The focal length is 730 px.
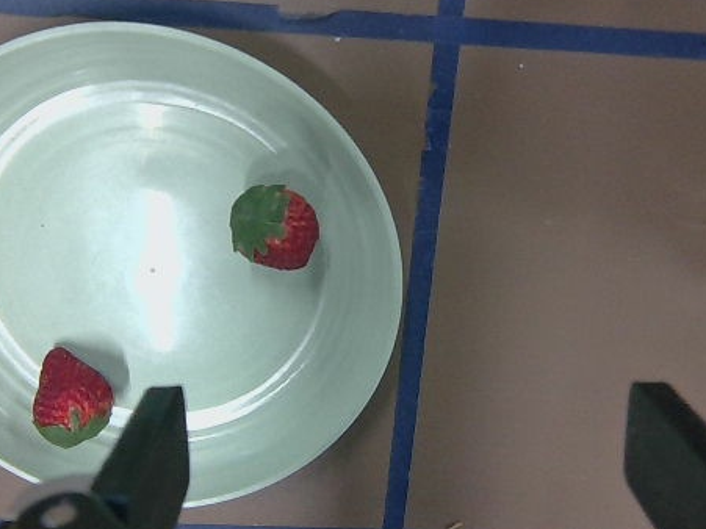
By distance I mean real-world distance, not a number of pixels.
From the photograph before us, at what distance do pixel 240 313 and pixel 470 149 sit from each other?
4.52 inches

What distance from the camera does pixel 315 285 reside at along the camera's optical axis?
0.977ft

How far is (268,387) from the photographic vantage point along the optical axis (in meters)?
0.314

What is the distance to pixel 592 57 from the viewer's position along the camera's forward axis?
0.894 ft

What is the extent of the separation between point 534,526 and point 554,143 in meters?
0.189

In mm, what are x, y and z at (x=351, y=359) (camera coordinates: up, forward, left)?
(-39, 302, 1)

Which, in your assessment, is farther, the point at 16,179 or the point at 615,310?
the point at 615,310

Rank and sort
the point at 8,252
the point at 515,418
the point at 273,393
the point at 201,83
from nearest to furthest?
the point at 201,83 < the point at 8,252 < the point at 273,393 < the point at 515,418

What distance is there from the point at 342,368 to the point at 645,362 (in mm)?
135

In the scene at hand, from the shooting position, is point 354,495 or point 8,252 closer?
point 8,252

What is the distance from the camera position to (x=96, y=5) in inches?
10.23

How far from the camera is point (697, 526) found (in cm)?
11.6

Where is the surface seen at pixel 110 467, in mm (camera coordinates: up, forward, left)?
(-31, 114, 37)

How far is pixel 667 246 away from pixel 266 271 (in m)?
0.166

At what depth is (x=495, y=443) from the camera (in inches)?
13.38

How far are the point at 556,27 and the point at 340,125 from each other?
89 millimetres

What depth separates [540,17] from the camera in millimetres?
266

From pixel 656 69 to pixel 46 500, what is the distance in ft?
0.845

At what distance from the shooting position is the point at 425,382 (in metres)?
0.326

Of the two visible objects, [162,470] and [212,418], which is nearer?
[162,470]

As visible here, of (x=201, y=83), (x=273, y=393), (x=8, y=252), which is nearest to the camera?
(x=201, y=83)

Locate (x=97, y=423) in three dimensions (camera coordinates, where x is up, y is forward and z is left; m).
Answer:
(-0.064, 0.299, 0.103)

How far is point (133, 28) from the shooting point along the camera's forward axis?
0.243 m
